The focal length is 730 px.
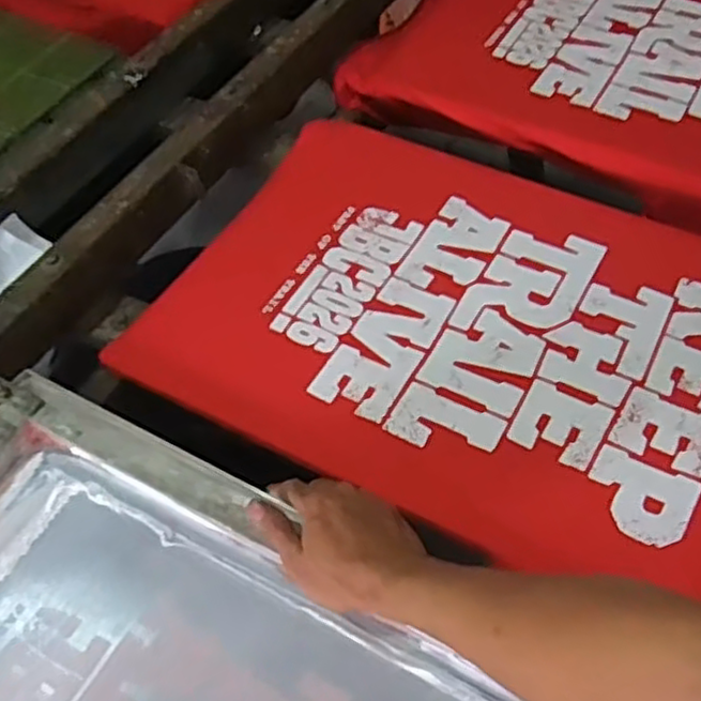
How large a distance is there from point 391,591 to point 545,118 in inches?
24.49

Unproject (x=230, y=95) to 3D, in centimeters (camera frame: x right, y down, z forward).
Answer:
(-12.9, -28.6, 88.4)

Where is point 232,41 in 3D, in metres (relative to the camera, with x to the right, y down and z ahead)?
(-0.149, -0.409, 1.046)

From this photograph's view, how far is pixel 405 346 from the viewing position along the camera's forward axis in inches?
27.39

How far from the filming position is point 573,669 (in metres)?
0.338

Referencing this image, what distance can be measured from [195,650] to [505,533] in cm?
25.5

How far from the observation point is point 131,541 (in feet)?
2.060

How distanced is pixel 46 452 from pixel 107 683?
22.1 cm

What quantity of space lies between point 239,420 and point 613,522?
0.341 m

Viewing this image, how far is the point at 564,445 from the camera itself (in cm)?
60.7

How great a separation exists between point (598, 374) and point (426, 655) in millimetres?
292

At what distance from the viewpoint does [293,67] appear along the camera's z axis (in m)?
0.941

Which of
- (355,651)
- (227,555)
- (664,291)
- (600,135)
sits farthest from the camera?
(600,135)

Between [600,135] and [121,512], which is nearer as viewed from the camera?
[121,512]

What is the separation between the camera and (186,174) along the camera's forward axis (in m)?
0.841

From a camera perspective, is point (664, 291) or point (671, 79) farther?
point (671, 79)

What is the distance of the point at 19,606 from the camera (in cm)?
61.2

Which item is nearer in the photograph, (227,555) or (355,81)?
(227,555)

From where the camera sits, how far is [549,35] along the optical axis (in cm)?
94.1

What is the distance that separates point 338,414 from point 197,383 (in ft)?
0.459

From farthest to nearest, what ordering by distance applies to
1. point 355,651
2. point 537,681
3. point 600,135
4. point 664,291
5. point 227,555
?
point 600,135
point 664,291
point 227,555
point 355,651
point 537,681

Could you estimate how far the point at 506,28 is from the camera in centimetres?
96.4

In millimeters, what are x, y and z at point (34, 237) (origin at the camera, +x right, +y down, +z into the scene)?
(-339, -121, 878)
